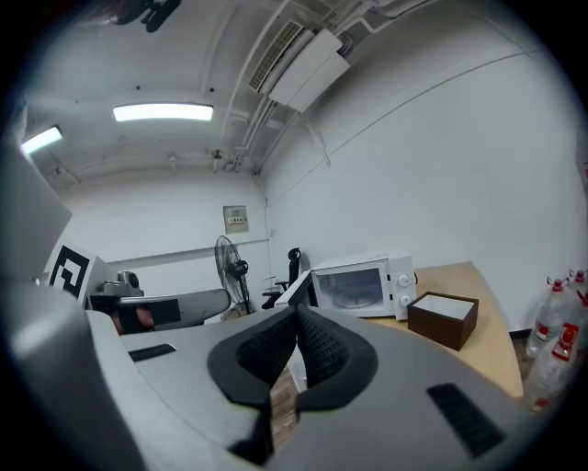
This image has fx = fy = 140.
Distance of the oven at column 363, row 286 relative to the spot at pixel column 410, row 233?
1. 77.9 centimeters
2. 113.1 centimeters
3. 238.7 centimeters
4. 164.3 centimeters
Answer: 1
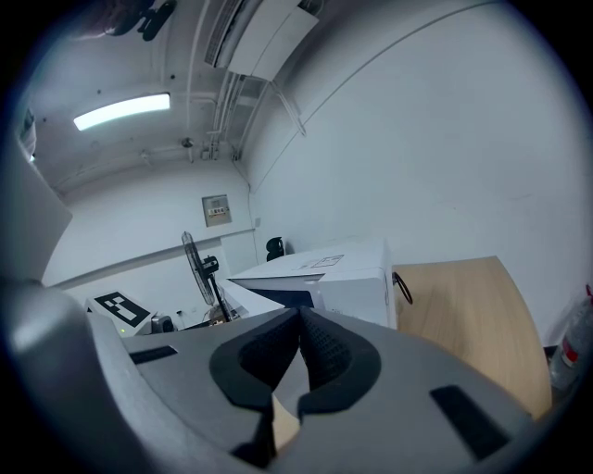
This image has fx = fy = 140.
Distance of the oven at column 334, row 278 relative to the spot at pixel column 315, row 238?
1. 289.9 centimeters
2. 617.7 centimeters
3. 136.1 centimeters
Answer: 3
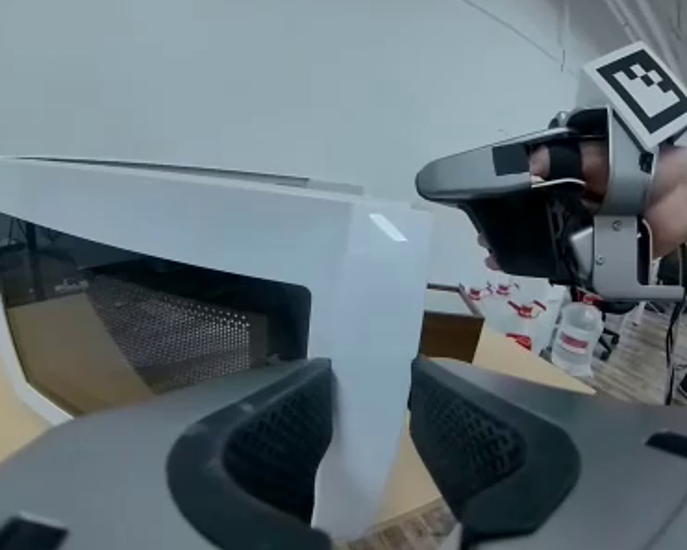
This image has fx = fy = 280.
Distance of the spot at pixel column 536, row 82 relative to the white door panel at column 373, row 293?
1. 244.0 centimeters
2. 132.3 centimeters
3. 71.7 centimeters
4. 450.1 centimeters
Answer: 1
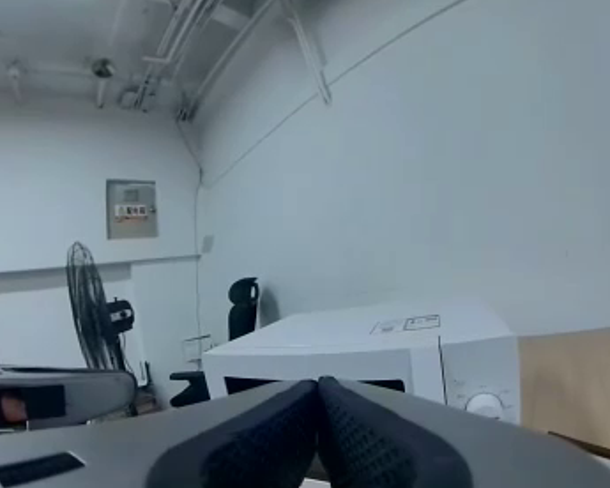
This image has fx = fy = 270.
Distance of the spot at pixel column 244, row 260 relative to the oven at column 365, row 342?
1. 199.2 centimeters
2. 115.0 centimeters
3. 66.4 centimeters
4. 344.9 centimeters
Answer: 1
